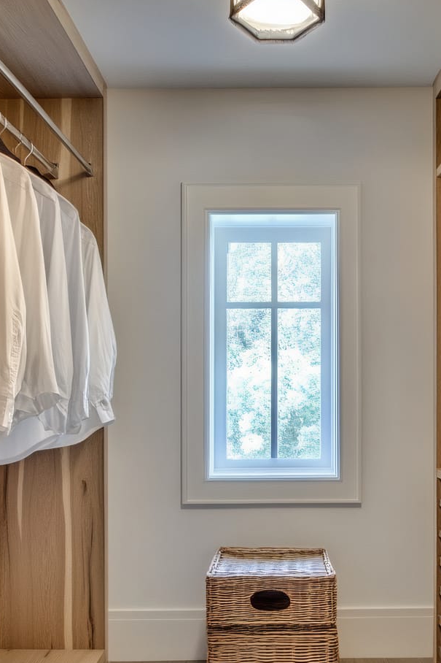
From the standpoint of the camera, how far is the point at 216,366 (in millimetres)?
2932

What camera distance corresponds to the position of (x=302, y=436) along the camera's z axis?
2.91 m

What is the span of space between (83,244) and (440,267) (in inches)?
56.6

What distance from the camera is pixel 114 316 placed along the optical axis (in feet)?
9.28

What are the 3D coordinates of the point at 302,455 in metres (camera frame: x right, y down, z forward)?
(0.37, 0.56, 2.90)

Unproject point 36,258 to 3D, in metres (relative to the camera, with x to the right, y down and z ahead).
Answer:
(-0.52, -0.20, 1.93)

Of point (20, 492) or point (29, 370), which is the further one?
point (20, 492)

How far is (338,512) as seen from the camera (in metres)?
2.69

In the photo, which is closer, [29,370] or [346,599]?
[29,370]

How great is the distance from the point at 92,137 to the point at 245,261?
826 millimetres

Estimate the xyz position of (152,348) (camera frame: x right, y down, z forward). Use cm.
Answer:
(-29, 8, 280)

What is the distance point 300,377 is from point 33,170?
139 centimetres

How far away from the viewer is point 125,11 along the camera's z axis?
231 centimetres

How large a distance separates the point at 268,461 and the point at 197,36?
1722 mm

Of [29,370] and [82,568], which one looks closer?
[29,370]

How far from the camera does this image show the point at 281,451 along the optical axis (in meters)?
2.91

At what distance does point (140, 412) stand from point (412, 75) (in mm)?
1787

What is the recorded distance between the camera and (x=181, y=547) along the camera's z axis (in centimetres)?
271

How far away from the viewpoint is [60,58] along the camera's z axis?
249 cm

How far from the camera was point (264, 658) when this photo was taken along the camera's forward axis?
7.38 ft

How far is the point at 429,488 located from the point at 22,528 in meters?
1.70
